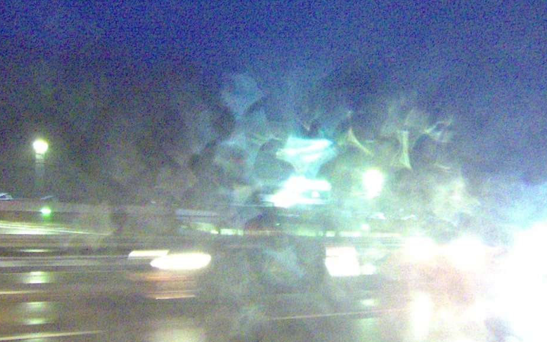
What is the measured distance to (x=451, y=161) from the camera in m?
46.8

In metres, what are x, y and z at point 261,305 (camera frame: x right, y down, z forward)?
(-0.21, 2.14, 9.61)

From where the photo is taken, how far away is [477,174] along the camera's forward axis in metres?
47.4

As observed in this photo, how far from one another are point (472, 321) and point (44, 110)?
1132 inches

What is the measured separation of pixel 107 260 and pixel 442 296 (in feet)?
40.3

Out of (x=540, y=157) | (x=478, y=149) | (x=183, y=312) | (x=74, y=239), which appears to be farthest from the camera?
(x=540, y=157)

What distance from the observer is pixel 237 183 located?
19454mm

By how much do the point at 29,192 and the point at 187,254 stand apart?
58021 millimetres

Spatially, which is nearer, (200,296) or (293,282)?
(200,296)

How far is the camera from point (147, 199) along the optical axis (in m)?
68.0

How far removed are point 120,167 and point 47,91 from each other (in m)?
4.90

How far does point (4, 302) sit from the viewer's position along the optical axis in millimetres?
8029

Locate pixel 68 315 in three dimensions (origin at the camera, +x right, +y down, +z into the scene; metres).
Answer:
(-2.84, 1.93, 7.68)

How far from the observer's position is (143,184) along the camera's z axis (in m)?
31.3

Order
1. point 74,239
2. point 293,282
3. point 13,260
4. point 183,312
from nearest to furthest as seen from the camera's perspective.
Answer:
point 183,312, point 293,282, point 13,260, point 74,239

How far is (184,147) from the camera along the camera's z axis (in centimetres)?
5035

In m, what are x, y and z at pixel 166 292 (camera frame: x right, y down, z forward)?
(-1.63, 1.78, 8.69)

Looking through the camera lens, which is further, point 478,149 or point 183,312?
point 478,149

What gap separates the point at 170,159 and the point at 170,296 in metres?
42.0

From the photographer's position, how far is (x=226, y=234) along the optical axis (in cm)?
926

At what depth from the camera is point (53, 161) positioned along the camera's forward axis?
93.1 feet

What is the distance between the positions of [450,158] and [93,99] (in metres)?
28.7
